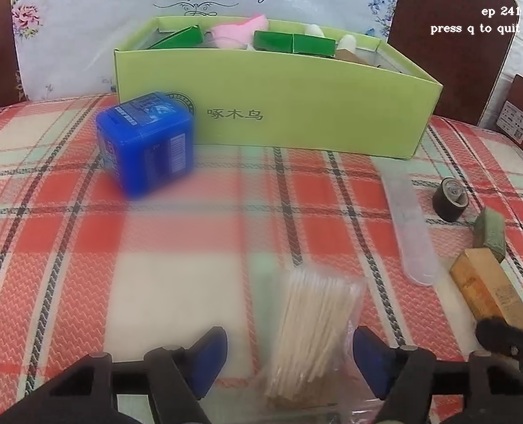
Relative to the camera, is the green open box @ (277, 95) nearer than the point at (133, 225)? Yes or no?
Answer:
no
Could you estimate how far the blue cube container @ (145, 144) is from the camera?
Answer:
209 millimetres
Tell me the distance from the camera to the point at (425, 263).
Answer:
218 millimetres
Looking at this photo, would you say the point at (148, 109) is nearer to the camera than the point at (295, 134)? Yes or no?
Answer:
yes
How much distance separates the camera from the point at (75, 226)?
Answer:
209 millimetres
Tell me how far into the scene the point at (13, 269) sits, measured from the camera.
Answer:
177 millimetres
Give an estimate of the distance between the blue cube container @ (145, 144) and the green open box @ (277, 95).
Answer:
115 millimetres
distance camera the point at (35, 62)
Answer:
338 millimetres
